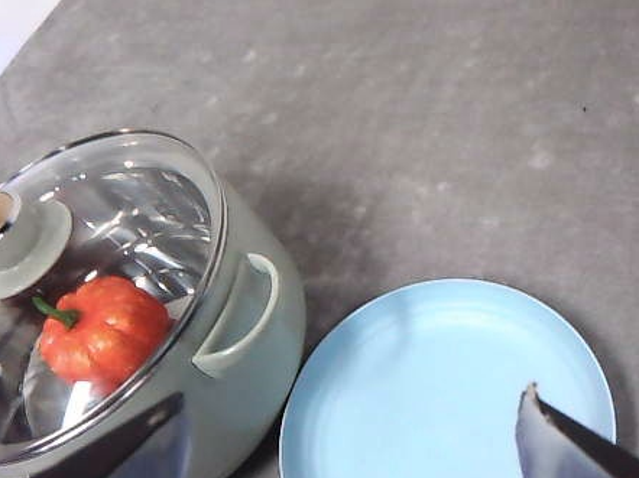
**Give me the range from the camera to the pumpkin at pixel (101, 331). Tell me briefly.**
Looks like 40.6 cm.

**Left or right of the claw is the pumpkin at pixel (101, 331)? Answer in a sentence.**
It's left for the pumpkin at pixel (101, 331).

